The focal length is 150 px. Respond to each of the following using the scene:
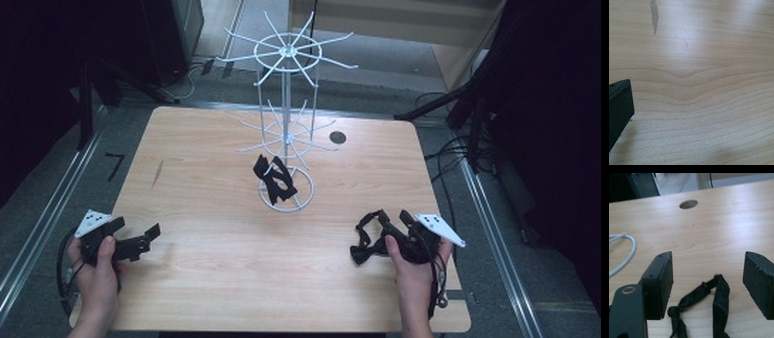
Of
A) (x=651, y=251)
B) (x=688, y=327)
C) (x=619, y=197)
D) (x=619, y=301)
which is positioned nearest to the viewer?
(x=619, y=301)

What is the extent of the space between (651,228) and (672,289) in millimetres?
175

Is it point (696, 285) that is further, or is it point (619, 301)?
point (696, 285)

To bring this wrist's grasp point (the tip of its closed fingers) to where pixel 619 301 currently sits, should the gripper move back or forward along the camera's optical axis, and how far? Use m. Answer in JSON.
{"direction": "back", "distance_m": 0.050}

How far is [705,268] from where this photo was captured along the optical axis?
22.2 cm

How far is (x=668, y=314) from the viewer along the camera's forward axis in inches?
6.77

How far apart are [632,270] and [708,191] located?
0.974ft

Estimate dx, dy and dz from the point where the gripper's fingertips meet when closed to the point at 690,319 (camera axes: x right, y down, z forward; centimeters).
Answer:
(-1.4, 6.7, 6.0)

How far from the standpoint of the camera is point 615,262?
0.905 feet

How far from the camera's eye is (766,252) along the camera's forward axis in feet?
0.716

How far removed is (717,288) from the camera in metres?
0.147

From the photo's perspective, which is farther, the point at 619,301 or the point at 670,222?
the point at 670,222

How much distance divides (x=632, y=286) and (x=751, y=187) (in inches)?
16.16

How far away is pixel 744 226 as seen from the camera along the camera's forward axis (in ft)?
0.893

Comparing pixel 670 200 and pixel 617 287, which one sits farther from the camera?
pixel 670 200

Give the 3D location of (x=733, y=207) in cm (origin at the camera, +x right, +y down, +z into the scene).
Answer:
(9.2, -10.6, 32.8)

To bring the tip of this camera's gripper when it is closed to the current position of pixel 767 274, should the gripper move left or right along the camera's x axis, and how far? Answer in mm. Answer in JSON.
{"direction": "right", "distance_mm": 25}

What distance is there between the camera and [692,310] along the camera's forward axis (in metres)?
0.179

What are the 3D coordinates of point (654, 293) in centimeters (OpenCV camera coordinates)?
(-1.8, 1.8, 7.3)

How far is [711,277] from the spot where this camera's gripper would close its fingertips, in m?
0.100

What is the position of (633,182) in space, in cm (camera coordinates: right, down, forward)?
(-55.0, -68.8, 142.8)

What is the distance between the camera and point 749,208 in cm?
31.3

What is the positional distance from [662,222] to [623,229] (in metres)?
0.096

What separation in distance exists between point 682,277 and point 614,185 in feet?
4.483

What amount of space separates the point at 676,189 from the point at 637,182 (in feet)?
2.834

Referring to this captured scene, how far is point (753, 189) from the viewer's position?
368 millimetres

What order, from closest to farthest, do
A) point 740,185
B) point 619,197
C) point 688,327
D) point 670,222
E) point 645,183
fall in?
point 688,327 → point 670,222 → point 740,185 → point 619,197 → point 645,183
